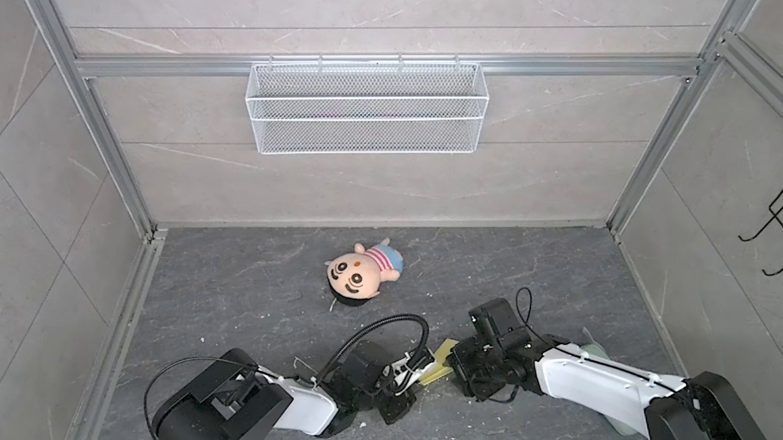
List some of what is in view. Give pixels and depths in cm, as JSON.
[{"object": "white wire mesh basket", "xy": [284, 117], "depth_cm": 95.8}, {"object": "plush doll toy", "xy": [356, 277], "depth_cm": 102.4}]
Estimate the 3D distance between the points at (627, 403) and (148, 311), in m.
0.93
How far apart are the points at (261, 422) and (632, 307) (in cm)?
91.2
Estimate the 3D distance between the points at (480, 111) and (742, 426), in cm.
62.8
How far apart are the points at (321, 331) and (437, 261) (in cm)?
33.0
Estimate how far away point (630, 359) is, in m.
1.00
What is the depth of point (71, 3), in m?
0.87
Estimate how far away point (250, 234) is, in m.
1.22
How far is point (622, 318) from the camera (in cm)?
106.7
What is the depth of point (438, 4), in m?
0.87
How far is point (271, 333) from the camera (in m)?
1.03
